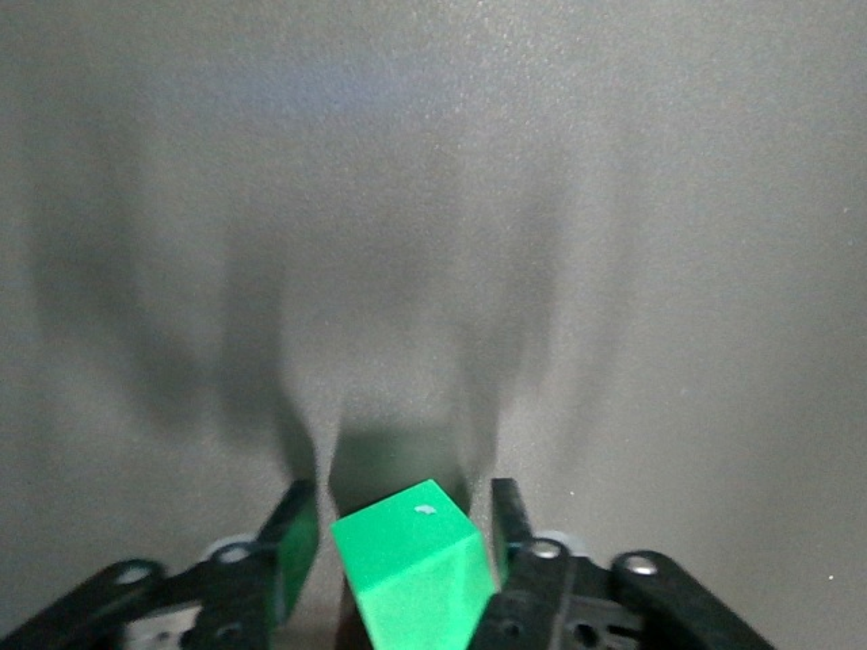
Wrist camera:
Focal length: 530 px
> What is the lateral distance, with direction, from the gripper tips to the green cube? Roughly is fine. Answer in a sentence.
Relative to the jaws, the side-to-side position of the green cube is 4 mm to the right.
> How far off is the green cube from whoever took this picture? Roughly is fine. Answer in a sentence.
The camera is separated from the green cube by 132 mm.
